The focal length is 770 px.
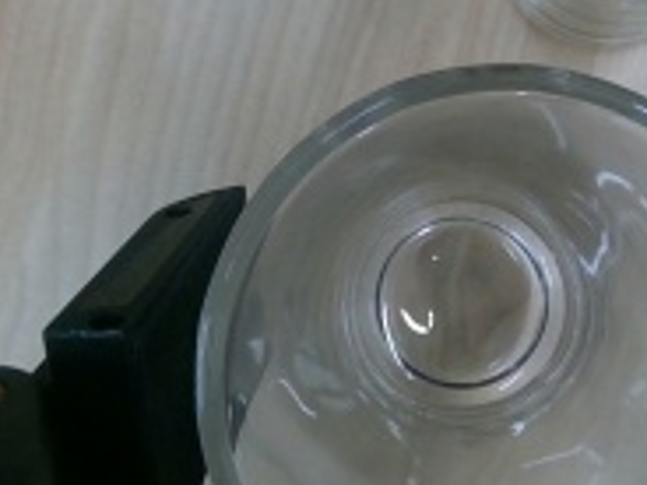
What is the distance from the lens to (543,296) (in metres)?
0.177

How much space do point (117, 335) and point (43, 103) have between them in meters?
0.174

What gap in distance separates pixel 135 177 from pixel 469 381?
11.0 centimetres

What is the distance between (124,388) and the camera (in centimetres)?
7.4

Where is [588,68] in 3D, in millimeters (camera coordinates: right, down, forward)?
(73, -48, 201)

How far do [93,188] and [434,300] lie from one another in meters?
0.105

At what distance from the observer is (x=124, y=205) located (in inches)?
8.81

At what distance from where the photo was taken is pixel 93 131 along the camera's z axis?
0.226m

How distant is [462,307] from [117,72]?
12.0 cm

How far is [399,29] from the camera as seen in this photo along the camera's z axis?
0.689 ft

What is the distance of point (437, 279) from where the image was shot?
0.596ft

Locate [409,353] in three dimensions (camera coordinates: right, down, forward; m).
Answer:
(0.021, 0.027, 0.186)

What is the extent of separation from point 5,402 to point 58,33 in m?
0.178

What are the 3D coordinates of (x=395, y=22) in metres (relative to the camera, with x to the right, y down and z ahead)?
(0.020, -0.061, 0.210)

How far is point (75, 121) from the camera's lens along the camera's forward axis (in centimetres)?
22.7

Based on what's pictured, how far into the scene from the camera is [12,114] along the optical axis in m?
0.230

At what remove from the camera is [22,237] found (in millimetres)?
229

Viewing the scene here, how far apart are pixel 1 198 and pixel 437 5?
136 millimetres
